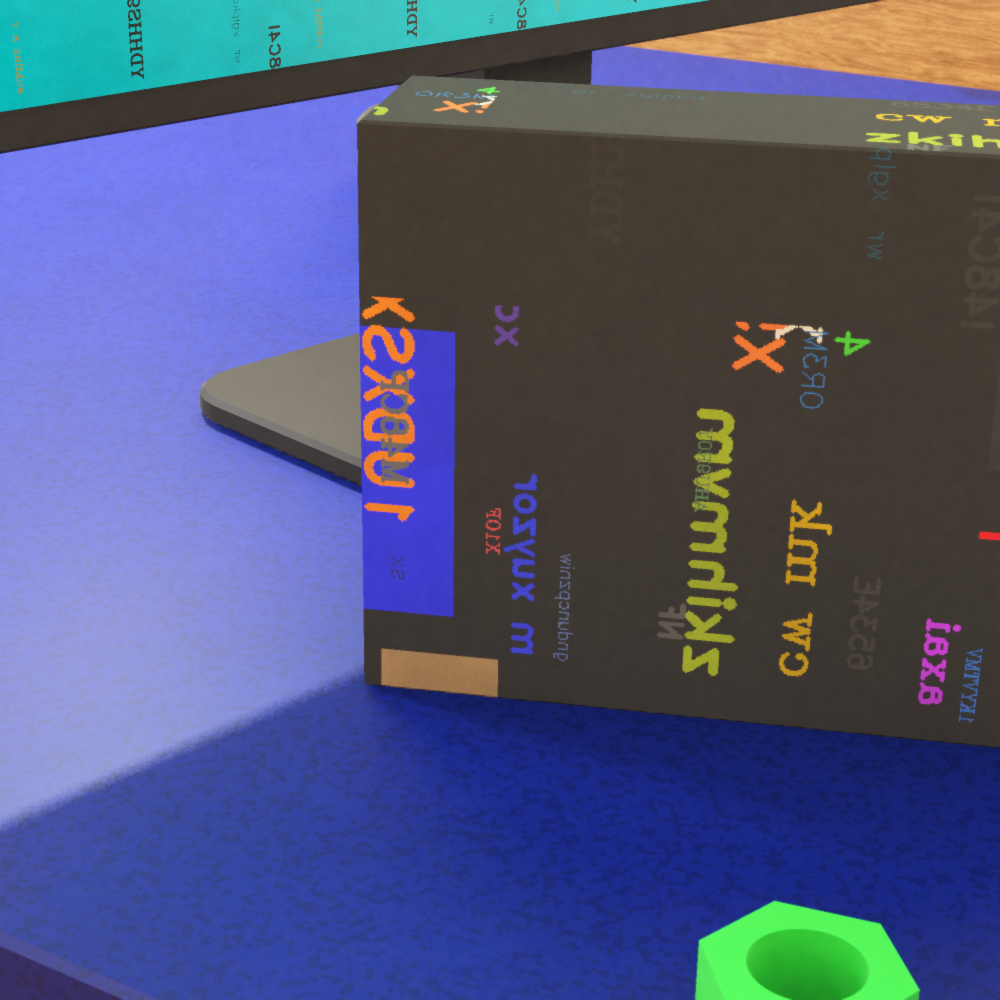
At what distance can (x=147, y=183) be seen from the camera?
3.436 ft

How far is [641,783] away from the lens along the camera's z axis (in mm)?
496

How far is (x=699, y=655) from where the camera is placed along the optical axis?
519 millimetres

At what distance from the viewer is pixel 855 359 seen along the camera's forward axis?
481 millimetres

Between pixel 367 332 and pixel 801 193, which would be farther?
pixel 367 332

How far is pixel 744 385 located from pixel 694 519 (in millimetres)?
38

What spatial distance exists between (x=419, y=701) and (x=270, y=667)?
46mm

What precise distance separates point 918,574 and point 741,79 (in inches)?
34.94

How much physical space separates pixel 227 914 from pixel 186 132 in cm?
79.1

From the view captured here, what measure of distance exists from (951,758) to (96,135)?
0.30 metres

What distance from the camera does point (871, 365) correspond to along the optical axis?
48.0 cm

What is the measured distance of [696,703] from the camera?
524mm

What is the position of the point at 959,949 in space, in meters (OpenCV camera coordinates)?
(0.101, 0.098, 0.434)

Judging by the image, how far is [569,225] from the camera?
48.1 cm

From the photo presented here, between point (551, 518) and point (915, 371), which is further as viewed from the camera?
point (551, 518)

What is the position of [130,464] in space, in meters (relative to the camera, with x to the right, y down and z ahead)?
(-0.128, -0.012, 0.685)

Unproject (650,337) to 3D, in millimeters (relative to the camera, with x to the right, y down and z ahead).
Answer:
(37, -40, 488)

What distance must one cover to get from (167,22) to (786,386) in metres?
0.22

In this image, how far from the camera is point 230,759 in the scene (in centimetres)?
50.4

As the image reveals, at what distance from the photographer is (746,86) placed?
51.58 inches
